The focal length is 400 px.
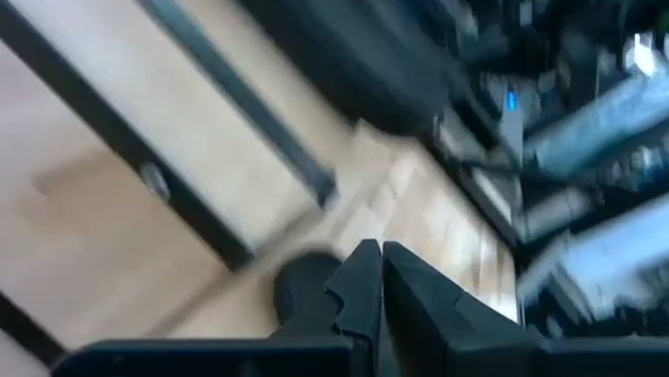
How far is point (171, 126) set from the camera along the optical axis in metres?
0.331

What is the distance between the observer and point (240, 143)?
1.253 ft

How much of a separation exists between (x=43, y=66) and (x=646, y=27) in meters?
0.471

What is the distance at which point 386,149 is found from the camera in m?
0.622

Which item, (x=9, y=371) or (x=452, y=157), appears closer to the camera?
(x=9, y=371)

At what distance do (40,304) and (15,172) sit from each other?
80mm

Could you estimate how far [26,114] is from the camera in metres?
0.251

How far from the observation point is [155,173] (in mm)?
294

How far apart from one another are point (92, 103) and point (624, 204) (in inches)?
28.21

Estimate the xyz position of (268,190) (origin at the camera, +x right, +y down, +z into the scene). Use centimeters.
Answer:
(-6.2, 0.2, 37.4)

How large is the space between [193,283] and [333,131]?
31.4 cm

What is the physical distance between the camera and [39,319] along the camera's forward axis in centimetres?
19.9

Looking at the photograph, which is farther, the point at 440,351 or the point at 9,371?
the point at 9,371

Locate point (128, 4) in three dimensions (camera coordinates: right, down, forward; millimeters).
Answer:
(-194, -173, 374)

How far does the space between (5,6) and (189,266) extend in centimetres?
22.4

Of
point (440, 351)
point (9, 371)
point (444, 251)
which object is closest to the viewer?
point (440, 351)

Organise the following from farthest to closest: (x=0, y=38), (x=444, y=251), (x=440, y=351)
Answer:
1. (x=444, y=251)
2. (x=0, y=38)
3. (x=440, y=351)

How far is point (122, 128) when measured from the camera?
296 millimetres

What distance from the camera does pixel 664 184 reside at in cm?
57.0

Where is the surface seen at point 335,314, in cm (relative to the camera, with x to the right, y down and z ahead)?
(0.0, 2.1, 6.5)

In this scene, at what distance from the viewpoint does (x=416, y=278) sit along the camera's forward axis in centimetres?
7.9

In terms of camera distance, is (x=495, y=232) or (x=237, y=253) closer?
(x=237, y=253)

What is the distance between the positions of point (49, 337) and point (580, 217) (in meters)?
0.731
